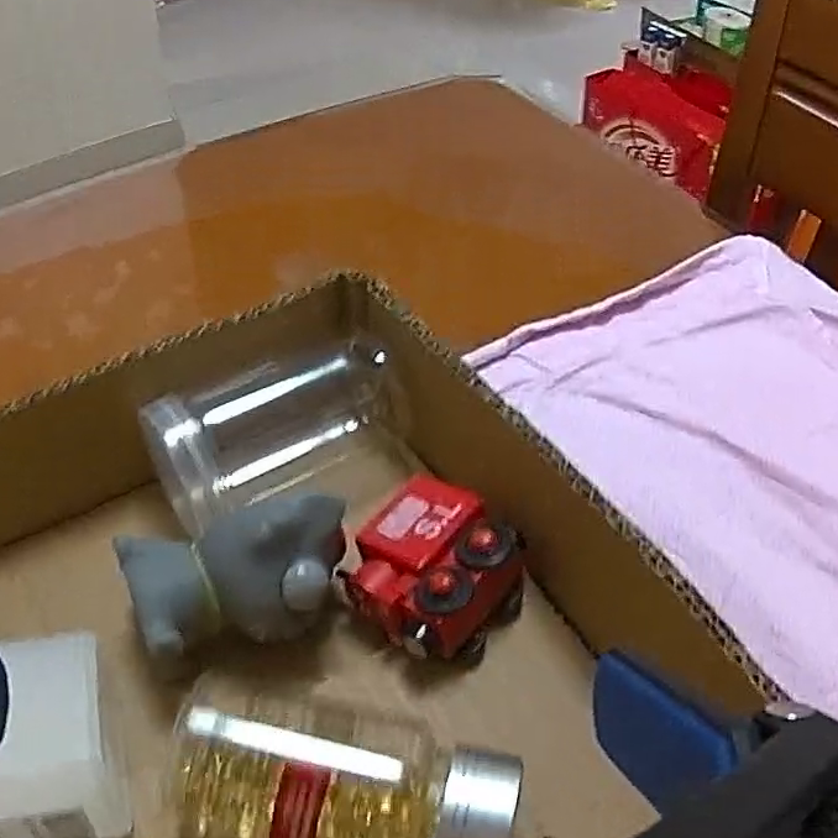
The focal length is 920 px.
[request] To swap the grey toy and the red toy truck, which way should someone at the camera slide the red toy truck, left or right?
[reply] left
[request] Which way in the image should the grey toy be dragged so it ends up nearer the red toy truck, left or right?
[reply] right
